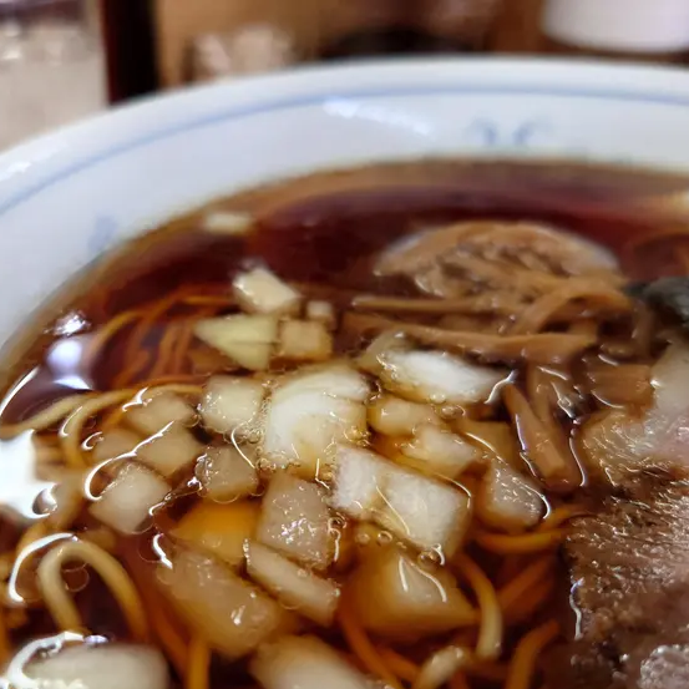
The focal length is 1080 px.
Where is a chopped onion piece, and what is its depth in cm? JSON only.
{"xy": [100, 679], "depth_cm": 15.3}
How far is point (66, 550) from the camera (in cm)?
16.7
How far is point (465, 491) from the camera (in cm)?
17.7
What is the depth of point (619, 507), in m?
0.173
